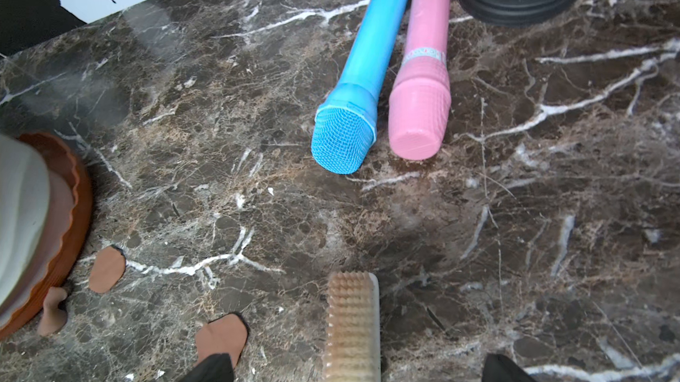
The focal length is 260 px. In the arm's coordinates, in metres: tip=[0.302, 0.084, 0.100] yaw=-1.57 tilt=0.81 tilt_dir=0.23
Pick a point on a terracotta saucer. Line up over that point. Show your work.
Terracotta saucer: at (74, 220)
Where the gripper would land: (385, 339)
Offset right in the image ≈ -0.295 m
Offset up in the image ≈ 0.093 m
Image right, in the arm's axes = (cos(yaw), sin(yaw)) = (cos(-1.57), sin(-1.57)) = (0.001, -1.000)
Image up, in the arm's axes = (-sin(yaw), cos(yaw)) = (1.000, 0.001)
Move = offset right × image right + offset up × image up = -0.295 × (0.001, -1.000) + 0.093 × (1.000, 0.001) = (0.093, 0.295) m
New position = tip + move = (0.302, 0.084) + (0.093, 0.295) = (0.395, 0.379) m
Length of the move = √(0.093² + 0.295²) = 0.309 m
Lined up to begin with (within 0.02 m)? 0.309 ≥ 0.02, so no
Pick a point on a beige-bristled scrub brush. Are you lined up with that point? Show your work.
Beige-bristled scrub brush: at (352, 338)
Where the gripper would land: (385, 339)
Offset right in the image ≈ -0.023 m
Offset up in the image ≈ 0.000 m
Image right, in the arm's axes = (cos(yaw), sin(yaw)) = (cos(-1.57), sin(-1.57)) = (0.001, -1.000)
Image up, in the arm's axes = (-sin(yaw), cos(yaw)) = (1.000, 0.001)
Move = offset right × image right + offset up × image up = -0.023 × (0.001, -1.000) + 0.000 × (1.000, 0.001) = (0.000, 0.023) m
New position = tip + move = (0.302, 0.084) + (0.000, 0.023) = (0.302, 0.107) m
Length of the move = √(0.000² + 0.023²) = 0.023 m
Lined up (within 0.02 m)? 0.023 ≥ 0.02, so no
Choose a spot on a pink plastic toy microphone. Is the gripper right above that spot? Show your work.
Pink plastic toy microphone: at (423, 70)
Where the gripper would land: (385, 339)
Offset right in the image ≈ 0.038 m
Offset up in the image ≈ 0.167 m
Image right, in the arm's axes = (cos(yaw), sin(yaw)) = (cos(-1.57), sin(-1.57)) = (0.001, -1.000)
Image up, in the arm's axes = (-sin(yaw), cos(yaw)) = (1.000, 0.001)
Move = offset right × image right + offset up × image up = 0.038 × (0.001, -1.000) + 0.167 × (1.000, 0.001) = (0.167, -0.038) m
New position = tip + move = (0.302, 0.084) + (0.167, -0.038) = (0.469, 0.046) m
Length of the move = √(0.167² + (-0.038)²) = 0.171 m
Lined up (within 0.02 m)? 0.171 ≥ 0.02, so no
